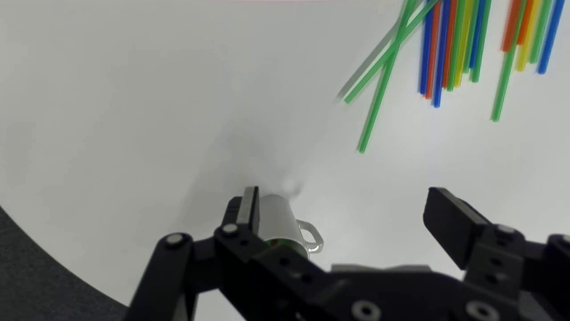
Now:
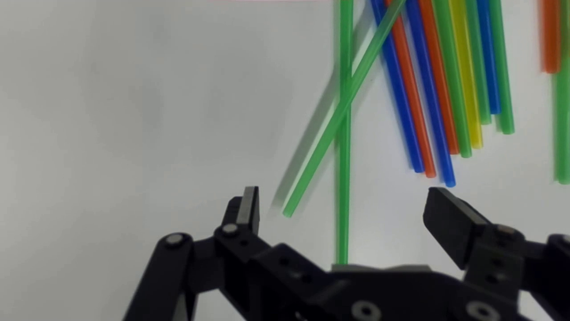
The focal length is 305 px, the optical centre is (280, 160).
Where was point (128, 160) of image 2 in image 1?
[270, 47]
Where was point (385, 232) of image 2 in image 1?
[393, 129]
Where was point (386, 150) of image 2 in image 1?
[409, 76]
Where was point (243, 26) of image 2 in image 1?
out of view
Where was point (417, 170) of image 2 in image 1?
[421, 92]
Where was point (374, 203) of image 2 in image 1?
[393, 109]
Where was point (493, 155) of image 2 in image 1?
[463, 94]
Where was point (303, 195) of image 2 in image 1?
[356, 94]
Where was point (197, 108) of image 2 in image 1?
[319, 24]
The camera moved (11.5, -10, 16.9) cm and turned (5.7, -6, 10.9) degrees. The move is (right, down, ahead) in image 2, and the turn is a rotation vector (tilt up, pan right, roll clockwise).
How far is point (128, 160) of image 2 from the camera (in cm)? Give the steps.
Same point in image 1: (270, 47)
Lens distortion: small
Corrected for the turn = (270, 47) rotated by (-5.7, 6, -10.9) degrees = (284, 81)
Parallax in x = 284 − 128 = 156 px
Pixels from centre = 284 − 280 = 4 px
Depth = (focal length × move right − pixels from centre × move ahead) / parallax = (305 × 11.5 − 4 × 16.9) / 156 = (3507.5 − 67.6) / 156 = 3439.9 / 156 = 22.1 cm
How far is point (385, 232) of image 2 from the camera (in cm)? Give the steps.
Same point in image 1: (393, 129)
Lens distortion: small
Corrected for the turn = (393, 129) rotated by (-5.7, 6, -10.9) degrees = (424, 134)
Parallax in y = 134 − 232 = -98 px
Pixels from centre = 134 − 160 = -26 px
Depth = (focal length × move down − pixels from centre × move ahead) / parallax = (305 × (-10) − (-26) × 16.9) / (-98) = (-3050 − (-439.4)) / (-98) = -2610.6 / (-98) = 26.6 cm
